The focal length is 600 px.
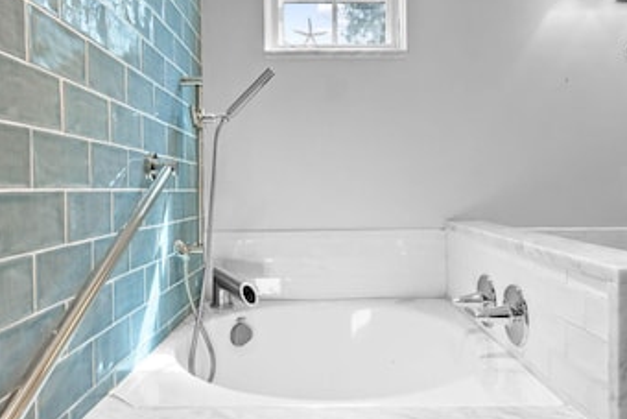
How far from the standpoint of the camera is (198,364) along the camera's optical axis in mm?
1930

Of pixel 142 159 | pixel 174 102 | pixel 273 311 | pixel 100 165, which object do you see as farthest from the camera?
pixel 273 311

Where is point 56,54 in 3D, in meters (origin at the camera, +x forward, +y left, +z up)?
(1.05, 0.45, 0.27)

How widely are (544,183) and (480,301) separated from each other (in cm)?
95

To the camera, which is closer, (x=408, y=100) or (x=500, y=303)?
(x=500, y=303)

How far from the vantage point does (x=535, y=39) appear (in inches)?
97.7

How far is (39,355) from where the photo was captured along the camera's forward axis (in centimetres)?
94

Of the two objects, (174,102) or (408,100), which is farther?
(408,100)

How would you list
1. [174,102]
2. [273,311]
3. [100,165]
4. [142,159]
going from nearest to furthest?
[100,165] → [142,159] → [174,102] → [273,311]

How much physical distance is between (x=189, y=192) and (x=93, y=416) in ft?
3.72

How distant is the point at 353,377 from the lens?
7.24ft

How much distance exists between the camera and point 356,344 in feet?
7.42

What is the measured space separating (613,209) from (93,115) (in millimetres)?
2171

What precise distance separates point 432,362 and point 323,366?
1.40 ft

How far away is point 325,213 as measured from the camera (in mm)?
2497

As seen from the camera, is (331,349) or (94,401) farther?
(331,349)

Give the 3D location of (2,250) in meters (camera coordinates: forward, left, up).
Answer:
(0.88, 0.45, -0.06)

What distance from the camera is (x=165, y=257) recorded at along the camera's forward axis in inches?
73.2

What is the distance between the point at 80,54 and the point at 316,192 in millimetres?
1434

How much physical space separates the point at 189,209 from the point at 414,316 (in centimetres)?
93

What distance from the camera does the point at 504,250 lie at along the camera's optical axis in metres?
1.71

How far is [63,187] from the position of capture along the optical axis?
109 centimetres

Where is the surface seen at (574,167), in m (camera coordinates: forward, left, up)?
(2.52, -1.11, 0.18)
